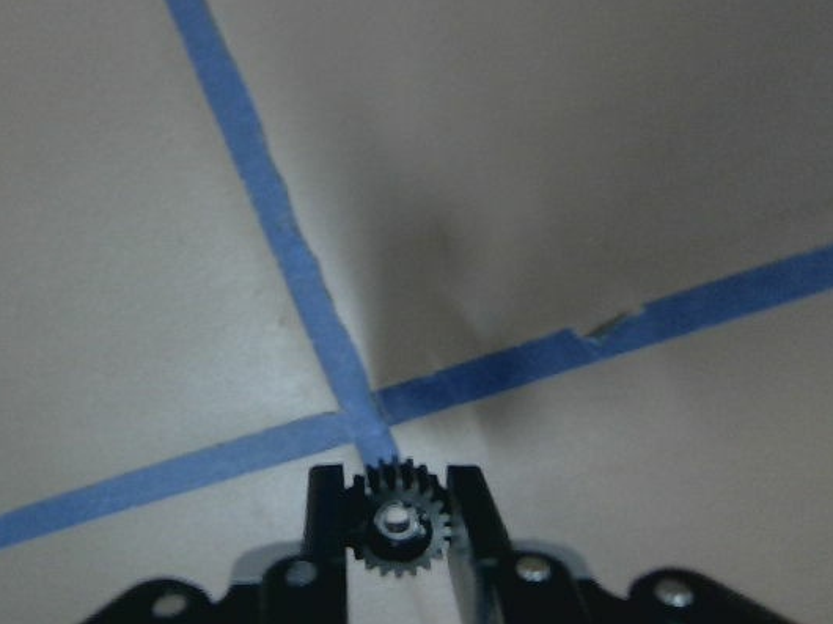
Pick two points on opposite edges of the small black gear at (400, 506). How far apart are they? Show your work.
Actual size ≈ 2.1 cm
Edges: (400, 462), (400, 574)
Apparent size = 574 - 462 = 112 px
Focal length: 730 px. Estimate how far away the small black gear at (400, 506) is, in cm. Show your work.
Distance = focal length · actual size / apparent size = 730 · 2.1 / 112 = 13.7 cm
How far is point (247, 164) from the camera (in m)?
0.175
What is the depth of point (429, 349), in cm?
17.7
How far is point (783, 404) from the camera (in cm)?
16.5
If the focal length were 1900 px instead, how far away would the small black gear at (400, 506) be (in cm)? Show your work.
Distance = focal length · actual size / apparent size = 1900 · 2.1 / 112 = 35.6 cm
